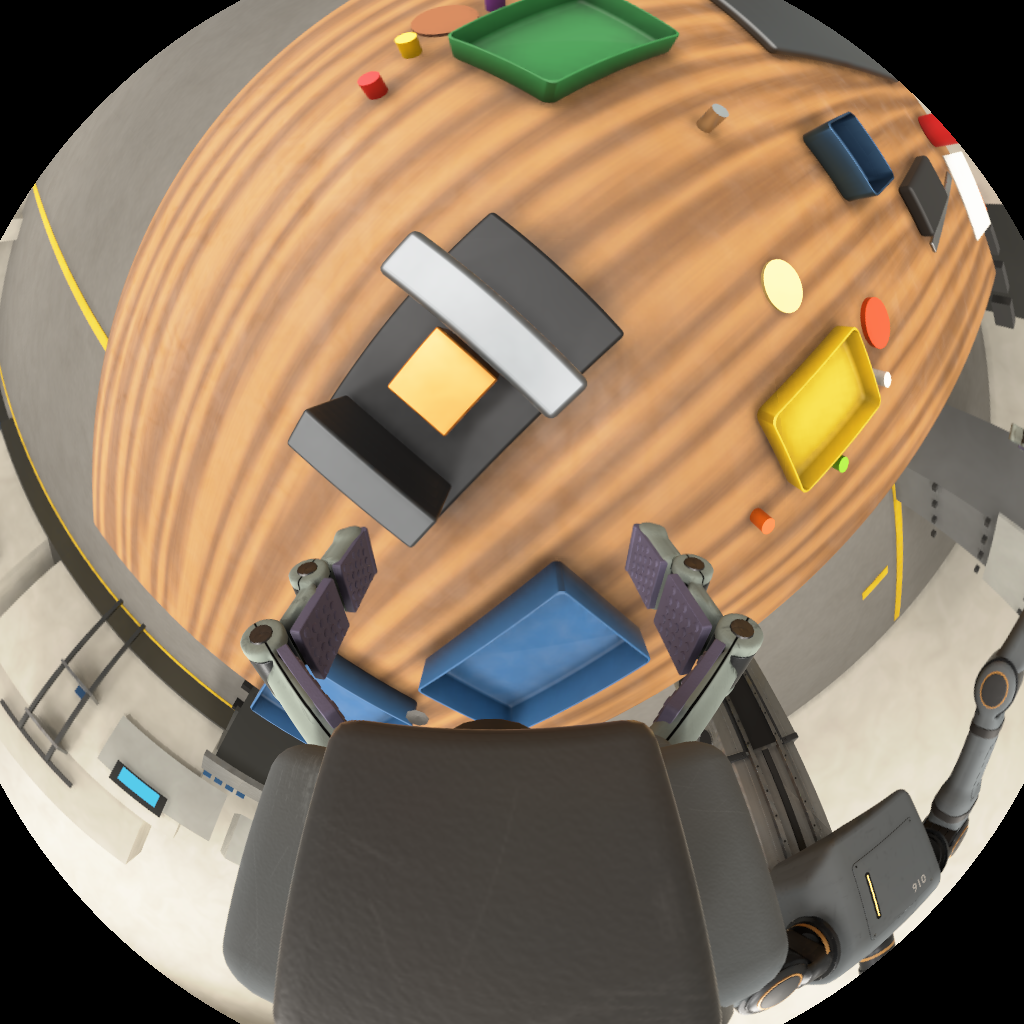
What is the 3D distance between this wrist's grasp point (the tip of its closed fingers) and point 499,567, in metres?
0.20

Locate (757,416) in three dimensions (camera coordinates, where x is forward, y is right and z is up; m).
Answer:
(0.256, 0.224, 0.087)

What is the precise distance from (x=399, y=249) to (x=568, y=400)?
0.10 metres

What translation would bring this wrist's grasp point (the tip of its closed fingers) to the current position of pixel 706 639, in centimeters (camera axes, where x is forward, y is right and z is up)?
(-5.5, 6.0, -2.2)

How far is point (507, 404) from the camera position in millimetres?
237

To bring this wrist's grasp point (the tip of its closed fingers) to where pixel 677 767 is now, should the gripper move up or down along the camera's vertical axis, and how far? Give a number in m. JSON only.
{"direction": "down", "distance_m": 0.023}

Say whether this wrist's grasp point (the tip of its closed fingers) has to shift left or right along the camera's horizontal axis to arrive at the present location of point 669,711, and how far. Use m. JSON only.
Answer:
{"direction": "right", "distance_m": 0.039}

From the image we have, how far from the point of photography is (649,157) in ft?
0.53

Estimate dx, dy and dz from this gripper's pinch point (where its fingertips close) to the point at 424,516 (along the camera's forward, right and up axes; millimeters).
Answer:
(70, -49, 12)

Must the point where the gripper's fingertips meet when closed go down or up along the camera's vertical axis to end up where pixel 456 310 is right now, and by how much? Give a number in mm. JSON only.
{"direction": "up", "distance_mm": 101}

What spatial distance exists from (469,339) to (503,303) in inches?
0.85

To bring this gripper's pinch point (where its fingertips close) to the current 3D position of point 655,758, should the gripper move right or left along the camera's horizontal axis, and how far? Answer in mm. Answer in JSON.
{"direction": "right", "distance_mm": 17}

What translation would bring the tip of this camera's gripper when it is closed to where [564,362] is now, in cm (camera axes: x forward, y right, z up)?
(0.2, 2.8, 8.0)

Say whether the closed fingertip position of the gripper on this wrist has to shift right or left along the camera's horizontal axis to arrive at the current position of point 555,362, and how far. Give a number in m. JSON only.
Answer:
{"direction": "right", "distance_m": 0.024}

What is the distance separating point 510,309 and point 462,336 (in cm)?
2.4

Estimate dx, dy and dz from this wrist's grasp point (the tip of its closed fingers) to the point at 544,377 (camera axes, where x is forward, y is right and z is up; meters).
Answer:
(0.005, 0.019, 0.073)

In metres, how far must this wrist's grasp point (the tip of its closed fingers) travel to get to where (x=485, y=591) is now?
0.22

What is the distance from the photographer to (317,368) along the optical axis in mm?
249

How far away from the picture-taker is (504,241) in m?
0.18

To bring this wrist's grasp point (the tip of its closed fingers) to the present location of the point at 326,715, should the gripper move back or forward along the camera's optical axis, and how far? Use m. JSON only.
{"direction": "back", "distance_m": 0.080}
